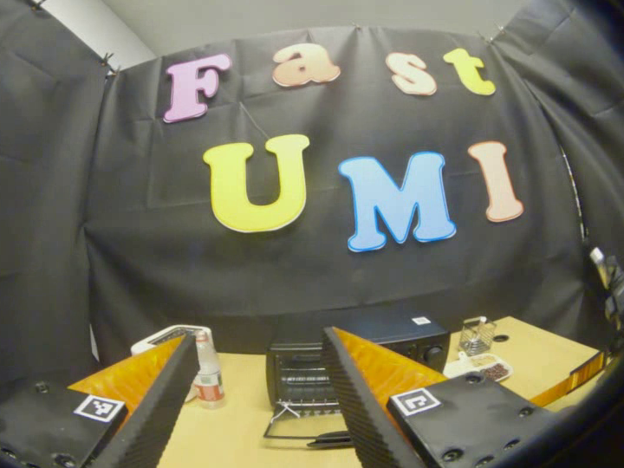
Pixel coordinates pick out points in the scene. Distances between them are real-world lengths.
Calculate the distance from the spot at pixel (331, 33) to the spot at pixel (252, 4). No need to be exact. Tell me briefly.
Answer:
About 55 inches apart.
Need depth of the spot at pixel (461, 222) from the camera. No need to be exact. Answer in a sentence.
Answer:
The spot at pixel (461, 222) sits about 32 inches away.
camera to the spot at pixel (386, 298) distance pls
No need to be exact. Tell me briefly.
Answer:
Depth: 32 inches.
What depth would a depth sensor at the camera report for the spot at pixel (252, 4)? No need to be exact. Tell me briefly.
Answer:
Roughly 61 inches from the viewpoint.
I'd like the distance from the camera to the spot at pixel (224, 420). No need to be exact. Tell me briefly.
Answer:
Approximately 18 inches.
Tell me how far into the scene the spot at pixel (331, 33) sits, measured from the camera. No need to be exact. Answer in a sentence.
Answer:
I'd estimate 38 inches.
Find the real distance, not the image one, between the spot at pixel (439, 230) and the spot at pixel (386, 298). No need to be exact. Tell me briefly.
Answer:
~11 inches
